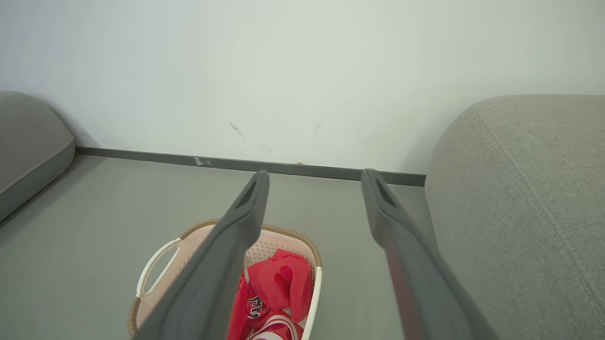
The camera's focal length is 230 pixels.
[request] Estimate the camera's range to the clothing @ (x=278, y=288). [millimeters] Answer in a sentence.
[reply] Along the camera's viewing axis, the clothing @ (x=278, y=288) is 398 millimeters out.
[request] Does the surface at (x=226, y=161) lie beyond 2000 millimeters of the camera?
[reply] No
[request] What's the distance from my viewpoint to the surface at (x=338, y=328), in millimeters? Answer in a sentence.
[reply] The depth of the surface at (x=338, y=328) is 442 millimeters.
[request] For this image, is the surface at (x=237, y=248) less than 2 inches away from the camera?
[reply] No
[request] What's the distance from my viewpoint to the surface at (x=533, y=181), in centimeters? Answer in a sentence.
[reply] The camera sees the surface at (x=533, y=181) at a depth of 24.8 centimeters.
